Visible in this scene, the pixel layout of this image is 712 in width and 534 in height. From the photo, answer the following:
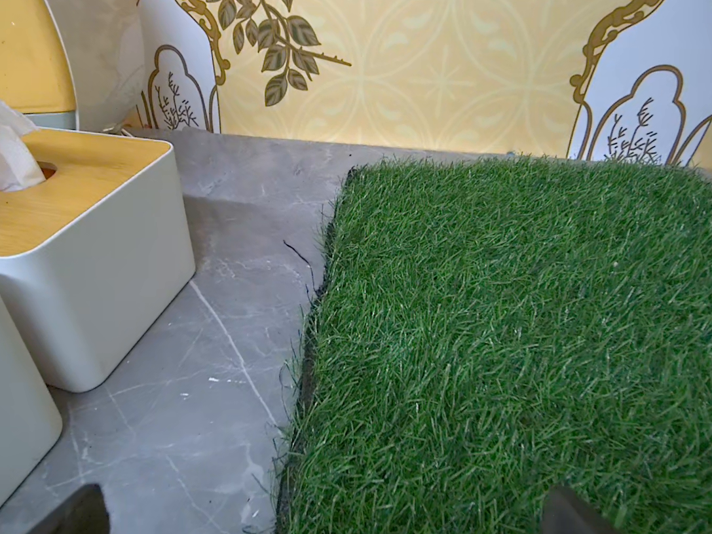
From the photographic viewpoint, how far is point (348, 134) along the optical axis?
54.6 cm

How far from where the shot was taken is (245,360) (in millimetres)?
268

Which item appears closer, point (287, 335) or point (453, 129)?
point (287, 335)

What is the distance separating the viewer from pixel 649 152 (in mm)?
516

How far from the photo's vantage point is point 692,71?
465 mm

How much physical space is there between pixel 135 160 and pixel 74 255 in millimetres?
75

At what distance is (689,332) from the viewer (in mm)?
280

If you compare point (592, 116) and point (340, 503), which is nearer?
point (340, 503)

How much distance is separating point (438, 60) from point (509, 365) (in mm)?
350

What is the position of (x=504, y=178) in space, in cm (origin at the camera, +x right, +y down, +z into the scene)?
(13.6, -7.7, 42.4)

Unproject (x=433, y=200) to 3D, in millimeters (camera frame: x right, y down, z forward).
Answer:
(68, -56, 400)

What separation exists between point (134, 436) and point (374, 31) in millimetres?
434

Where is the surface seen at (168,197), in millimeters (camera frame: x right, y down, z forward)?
(-123, -43, 279)

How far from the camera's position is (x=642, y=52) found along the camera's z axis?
463 mm

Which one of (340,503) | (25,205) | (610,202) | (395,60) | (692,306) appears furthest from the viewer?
(395,60)

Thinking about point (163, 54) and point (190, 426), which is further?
point (163, 54)

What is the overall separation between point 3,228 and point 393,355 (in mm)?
215

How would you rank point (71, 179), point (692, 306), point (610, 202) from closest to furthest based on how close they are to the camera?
point (71, 179) < point (692, 306) < point (610, 202)

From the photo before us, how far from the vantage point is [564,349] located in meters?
0.270

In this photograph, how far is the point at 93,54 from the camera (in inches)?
13.93

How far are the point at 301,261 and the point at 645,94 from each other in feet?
1.323

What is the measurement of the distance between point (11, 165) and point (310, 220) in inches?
8.87

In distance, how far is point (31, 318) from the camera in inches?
8.25
